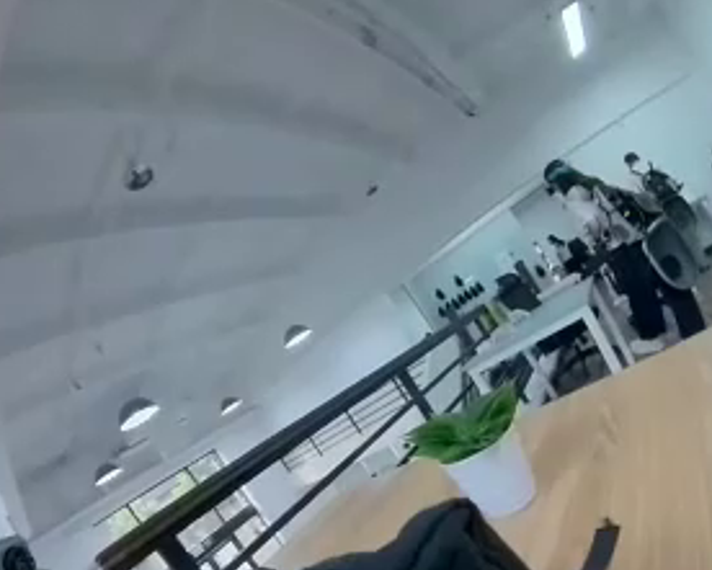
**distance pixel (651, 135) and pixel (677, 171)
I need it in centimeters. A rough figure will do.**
55

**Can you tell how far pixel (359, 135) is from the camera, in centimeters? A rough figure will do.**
505

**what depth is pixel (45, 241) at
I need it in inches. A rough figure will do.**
122

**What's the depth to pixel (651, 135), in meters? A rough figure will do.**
4.33

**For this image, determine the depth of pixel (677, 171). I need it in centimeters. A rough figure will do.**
419

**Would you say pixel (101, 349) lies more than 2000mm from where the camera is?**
yes

